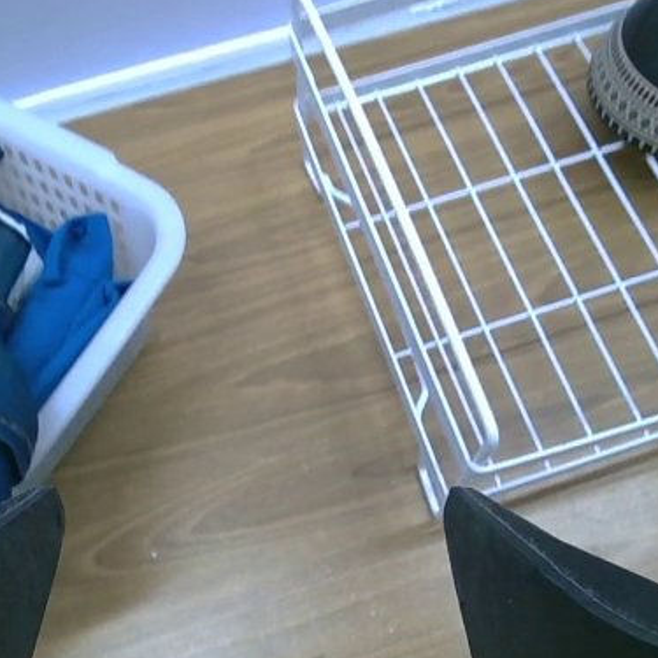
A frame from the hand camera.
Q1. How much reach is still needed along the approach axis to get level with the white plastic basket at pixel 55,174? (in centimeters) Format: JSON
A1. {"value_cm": 24.8}

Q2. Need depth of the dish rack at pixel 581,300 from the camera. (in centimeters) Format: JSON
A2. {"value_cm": 41.6}

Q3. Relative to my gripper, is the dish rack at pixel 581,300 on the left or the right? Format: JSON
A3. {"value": "right"}

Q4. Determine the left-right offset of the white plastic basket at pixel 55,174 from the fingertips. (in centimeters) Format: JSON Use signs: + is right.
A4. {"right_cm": -11.2}

